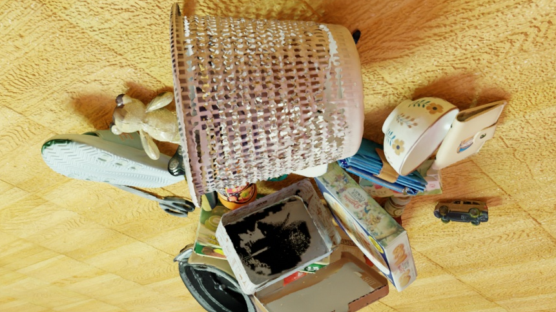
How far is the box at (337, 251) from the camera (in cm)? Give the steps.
Edge pixels: (306, 266), (374, 266)
Physical span parallel to the image plane ≈ 13.2 cm
Apparent span = 374 - 306 = 68 px
Focal length ≈ 590 px
Depth = focal length × physical span / apparent span = 590 × 13.2 / 68 = 114.5 cm
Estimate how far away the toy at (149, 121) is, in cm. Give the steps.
Edge pixels: (110, 126), (178, 127)
Physical span parallel to the image plane ≈ 9.9 cm
Apparent span = √((178 - 110)² + (127 - 126)²) = 68 px
Depth = focal length × physical span / apparent span = 590 × 9.9 / 68 = 85.9 cm
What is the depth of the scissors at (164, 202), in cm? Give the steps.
Edge pixels: (111, 184), (192, 202)
Physical span parallel to the image plane ≈ 15.4 cm
Apparent span = √((192 - 111)² + (202 - 184)²) = 83 px
Depth = focal length × physical span / apparent span = 590 × 15.4 / 83 = 109.5 cm
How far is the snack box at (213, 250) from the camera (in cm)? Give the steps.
Edge pixels: (198, 225), (328, 264)
Physical span parallel to the image plane ≈ 24.4 cm
Apparent span = √((328 - 198)² + (264 - 225)²) = 136 px
Depth = focal length × physical span / apparent span = 590 × 24.4 / 136 = 105.9 cm
